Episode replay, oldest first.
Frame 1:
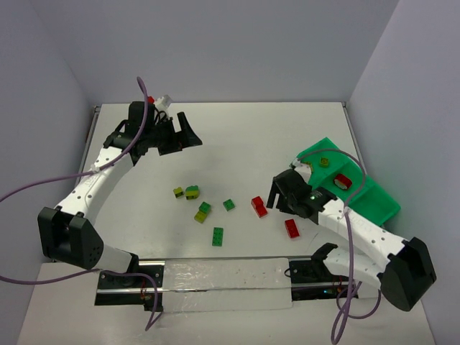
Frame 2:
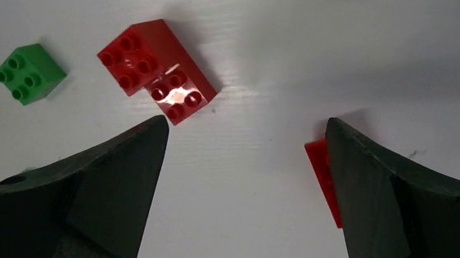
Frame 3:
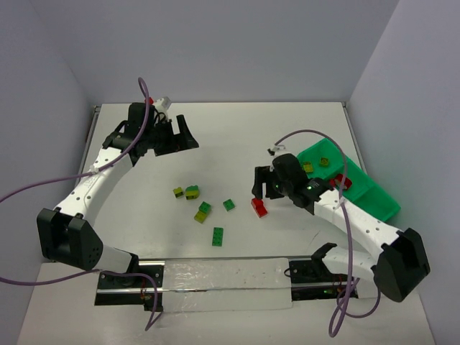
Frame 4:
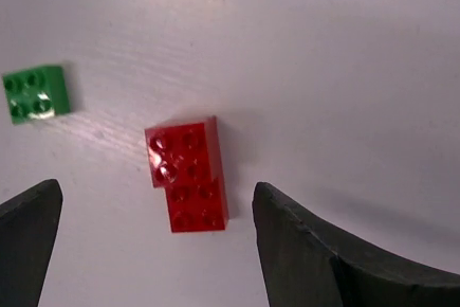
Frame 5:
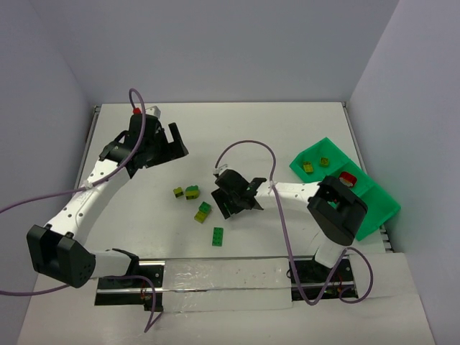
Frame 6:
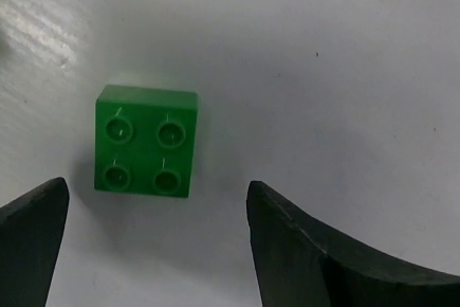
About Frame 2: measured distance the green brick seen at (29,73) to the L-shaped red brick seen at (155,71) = 0.109 meters.
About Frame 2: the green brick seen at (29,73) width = 0.037 meters.
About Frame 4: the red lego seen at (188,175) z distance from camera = 0.210 meters.
